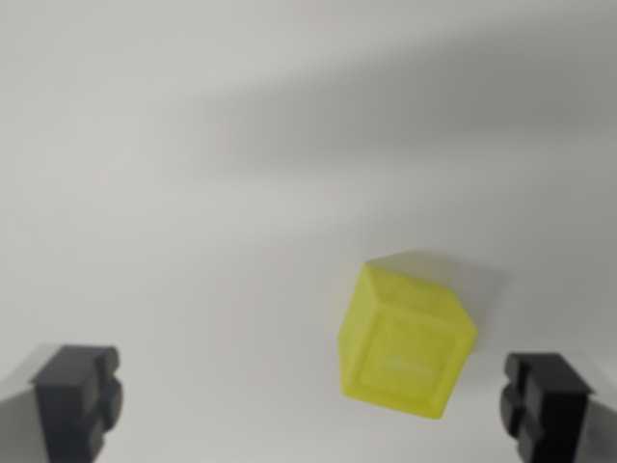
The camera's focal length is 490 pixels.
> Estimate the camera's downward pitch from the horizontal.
73°
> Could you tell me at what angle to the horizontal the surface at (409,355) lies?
1°
